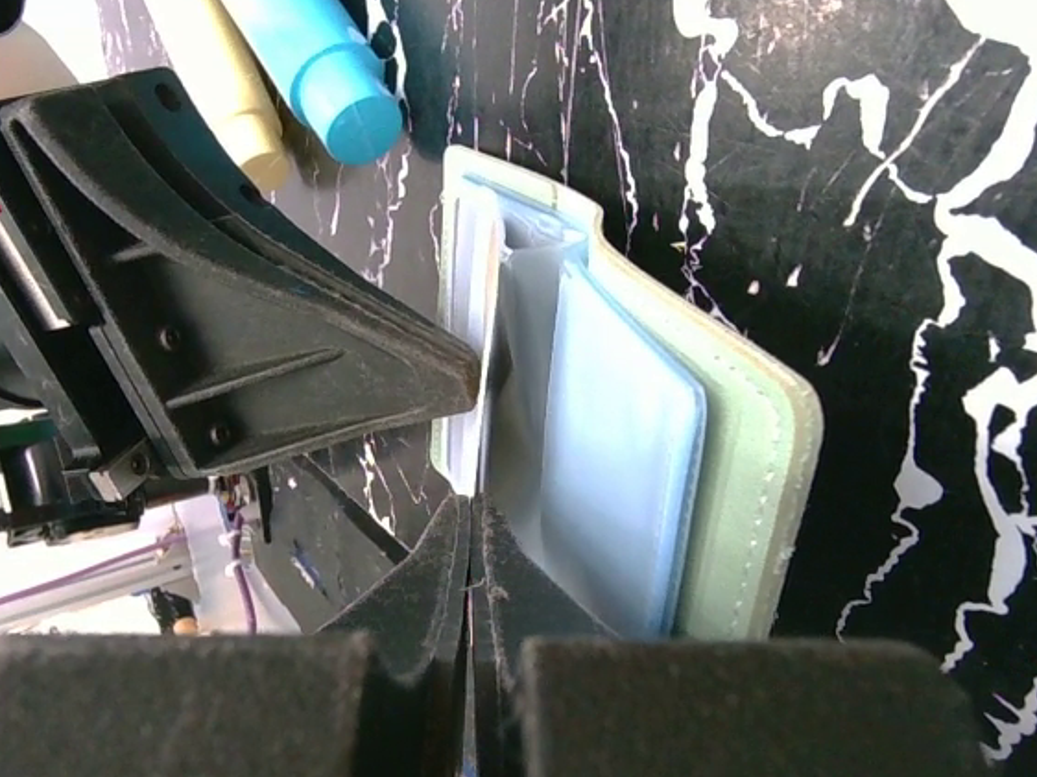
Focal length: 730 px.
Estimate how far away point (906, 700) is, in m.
0.032
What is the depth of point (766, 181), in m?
0.124
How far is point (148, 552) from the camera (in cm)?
82.7
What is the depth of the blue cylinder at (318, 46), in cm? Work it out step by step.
True span ≈ 3.0 cm
Endpoints: (271, 76), (354, 24)
Apparent span = √((354 − 271)² + (76 − 24)²) = 98 px
Distance = focal length × true span / apparent span = 730 × 3.0 / 98 = 22.3 cm
